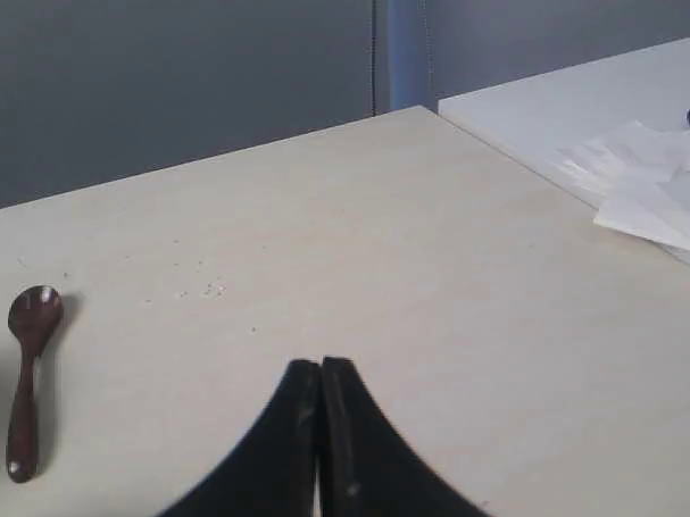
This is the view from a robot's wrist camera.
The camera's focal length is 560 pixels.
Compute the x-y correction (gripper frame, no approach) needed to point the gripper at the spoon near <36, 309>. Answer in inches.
8.6 inches to the left, then 4.9 inches down.

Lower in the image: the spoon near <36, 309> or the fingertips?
The fingertips.

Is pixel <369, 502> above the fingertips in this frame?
No.

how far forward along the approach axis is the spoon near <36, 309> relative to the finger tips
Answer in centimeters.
29.3 centimeters.

